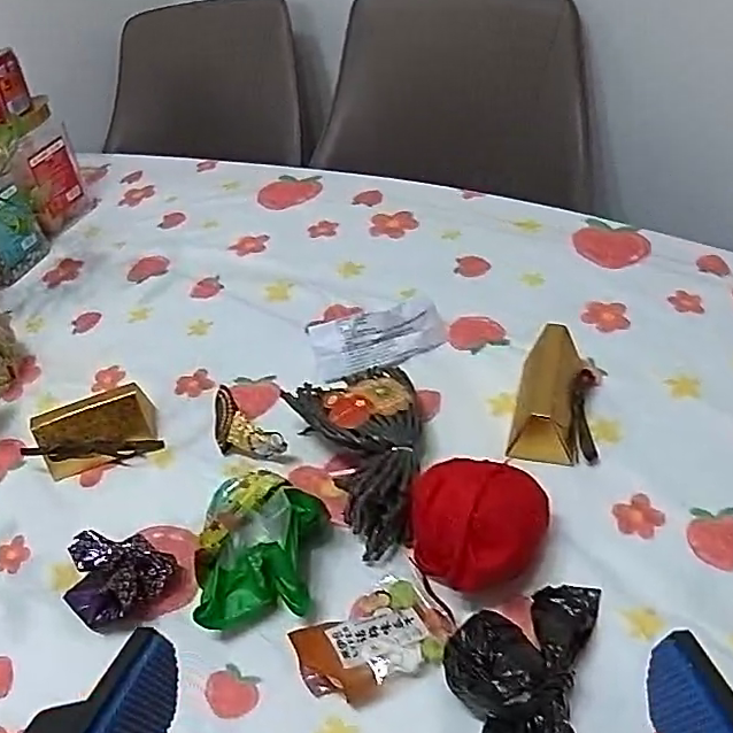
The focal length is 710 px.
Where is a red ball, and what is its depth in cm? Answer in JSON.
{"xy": [479, 517], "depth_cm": 39.4}
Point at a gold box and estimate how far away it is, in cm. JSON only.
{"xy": [542, 434], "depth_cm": 47.9}
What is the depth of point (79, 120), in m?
1.17
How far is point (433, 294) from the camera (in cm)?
63.1
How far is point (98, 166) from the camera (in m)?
0.93
